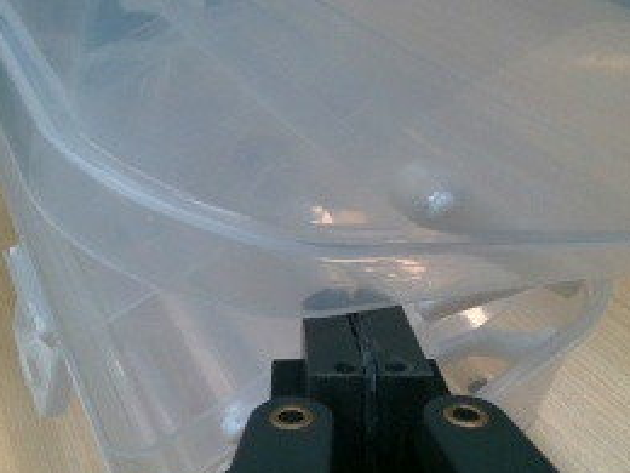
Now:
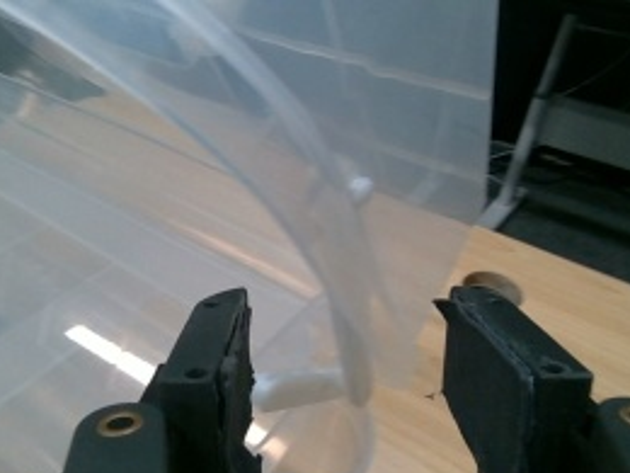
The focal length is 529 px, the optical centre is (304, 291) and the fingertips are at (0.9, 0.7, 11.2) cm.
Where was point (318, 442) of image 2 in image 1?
[532, 305]
